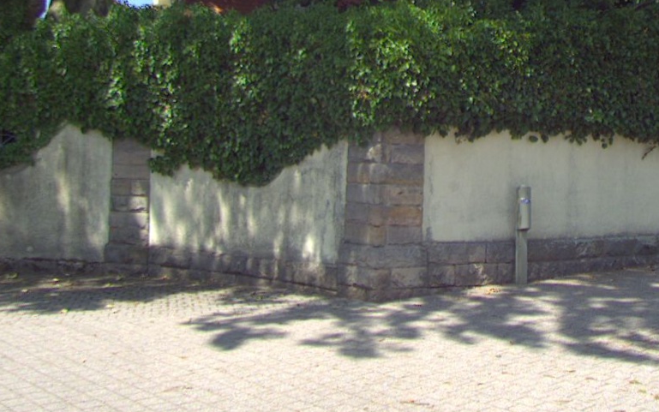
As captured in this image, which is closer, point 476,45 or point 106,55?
point 476,45

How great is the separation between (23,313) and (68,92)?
392cm

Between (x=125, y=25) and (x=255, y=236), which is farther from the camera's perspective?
(x=125, y=25)

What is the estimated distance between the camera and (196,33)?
1066 centimetres

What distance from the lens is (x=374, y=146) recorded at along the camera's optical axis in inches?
347

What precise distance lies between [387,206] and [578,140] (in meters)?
2.88

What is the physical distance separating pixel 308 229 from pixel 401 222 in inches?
53.6

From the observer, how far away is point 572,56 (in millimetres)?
9581

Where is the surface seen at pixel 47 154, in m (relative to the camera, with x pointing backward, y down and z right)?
(-11.90, -0.68, -3.78)

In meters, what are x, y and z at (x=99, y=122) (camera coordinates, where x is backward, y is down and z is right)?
(-11.38, -1.05, -2.96)

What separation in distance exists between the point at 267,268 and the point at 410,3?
11.3 feet

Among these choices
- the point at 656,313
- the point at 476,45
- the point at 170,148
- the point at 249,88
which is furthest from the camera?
the point at 170,148

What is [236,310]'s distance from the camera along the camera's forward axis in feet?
27.5

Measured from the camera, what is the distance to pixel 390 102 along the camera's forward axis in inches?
342

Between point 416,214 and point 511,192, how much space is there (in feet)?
4.46

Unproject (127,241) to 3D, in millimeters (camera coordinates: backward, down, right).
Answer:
(-11545, 443, -2631)

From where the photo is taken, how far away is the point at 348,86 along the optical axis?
8816 mm

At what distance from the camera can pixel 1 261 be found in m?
12.0

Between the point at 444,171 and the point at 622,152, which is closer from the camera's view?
the point at 444,171

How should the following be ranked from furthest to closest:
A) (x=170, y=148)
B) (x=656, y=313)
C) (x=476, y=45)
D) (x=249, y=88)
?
1. (x=170, y=148)
2. (x=249, y=88)
3. (x=476, y=45)
4. (x=656, y=313)

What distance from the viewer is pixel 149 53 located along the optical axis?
1106cm

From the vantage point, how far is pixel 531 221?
31.4 ft

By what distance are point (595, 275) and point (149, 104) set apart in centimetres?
588
